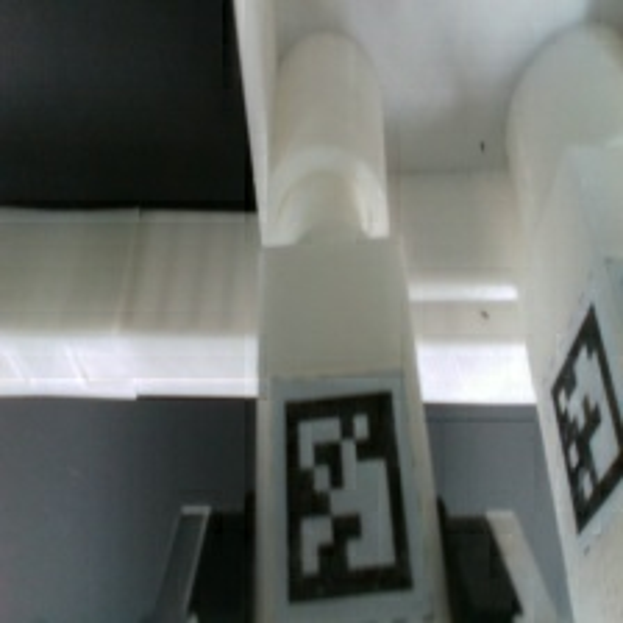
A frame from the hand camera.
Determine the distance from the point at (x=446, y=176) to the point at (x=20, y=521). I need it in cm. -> The estimated distance from the point at (x=20, y=521) to the point at (x=446, y=176) is 26.7 cm.
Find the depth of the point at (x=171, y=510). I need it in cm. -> The image puts the point at (x=171, y=510) at a depth of 25.5 cm.
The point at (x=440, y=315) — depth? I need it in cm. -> The scene depth at the point at (x=440, y=315) is 13.2 cm.
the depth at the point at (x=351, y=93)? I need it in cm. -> The camera is separated from the point at (x=351, y=93) by 11.3 cm.
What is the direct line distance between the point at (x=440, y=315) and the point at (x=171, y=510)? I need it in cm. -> Taking depth into account, the point at (x=440, y=315) and the point at (x=171, y=510) are 18.4 cm apart.
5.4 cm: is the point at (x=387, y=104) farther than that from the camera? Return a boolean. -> True
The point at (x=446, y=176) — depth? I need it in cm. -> The point at (x=446, y=176) is at a depth of 14.0 cm.
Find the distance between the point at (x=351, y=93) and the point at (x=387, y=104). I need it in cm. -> The direct distance between the point at (x=351, y=93) and the point at (x=387, y=104) works out to 1.9 cm.
